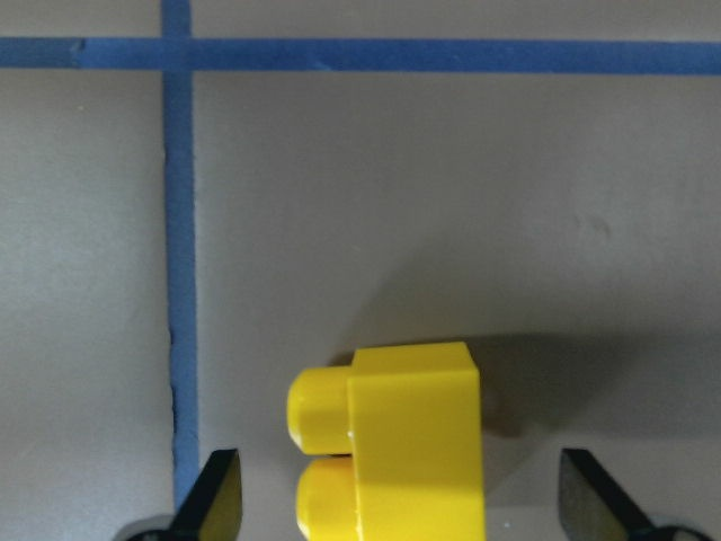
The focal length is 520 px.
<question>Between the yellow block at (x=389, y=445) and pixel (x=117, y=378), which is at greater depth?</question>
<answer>pixel (x=117, y=378)</answer>
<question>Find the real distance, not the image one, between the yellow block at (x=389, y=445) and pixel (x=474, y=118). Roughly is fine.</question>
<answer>107 millimetres</answer>
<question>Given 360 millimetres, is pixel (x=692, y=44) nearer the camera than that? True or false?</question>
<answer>true</answer>
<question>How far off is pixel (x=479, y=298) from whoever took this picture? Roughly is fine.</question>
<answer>180 millimetres</answer>
